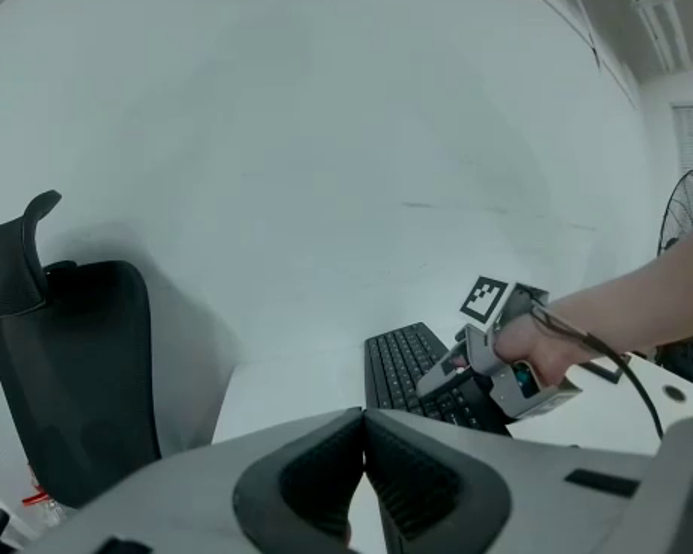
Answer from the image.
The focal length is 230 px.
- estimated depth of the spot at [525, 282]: 23.5 inches
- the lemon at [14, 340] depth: Not in this picture
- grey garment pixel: Not in the image
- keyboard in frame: Yes
